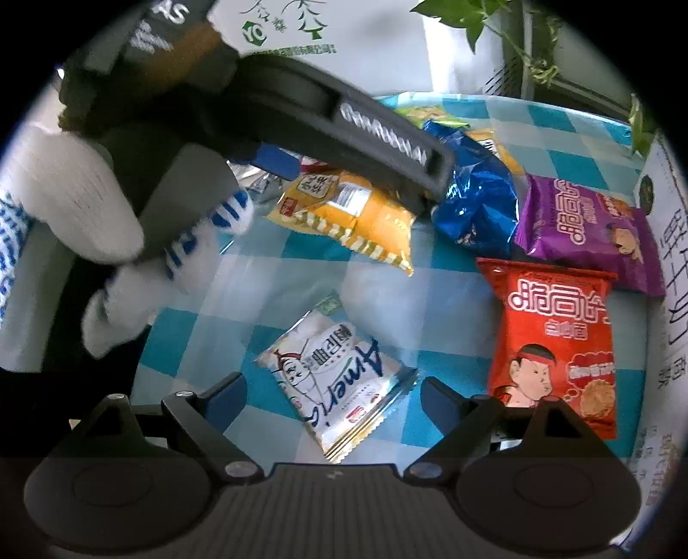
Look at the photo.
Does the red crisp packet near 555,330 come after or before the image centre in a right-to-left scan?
before
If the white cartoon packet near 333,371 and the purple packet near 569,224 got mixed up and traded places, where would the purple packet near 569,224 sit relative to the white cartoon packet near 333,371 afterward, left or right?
left
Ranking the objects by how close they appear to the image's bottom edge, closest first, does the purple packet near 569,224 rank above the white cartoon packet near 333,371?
no
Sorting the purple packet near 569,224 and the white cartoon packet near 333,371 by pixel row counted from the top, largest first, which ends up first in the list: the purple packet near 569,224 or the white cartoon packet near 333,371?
the white cartoon packet
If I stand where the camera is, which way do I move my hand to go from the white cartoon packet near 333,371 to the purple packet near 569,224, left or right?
right
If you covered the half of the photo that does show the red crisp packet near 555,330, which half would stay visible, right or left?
left
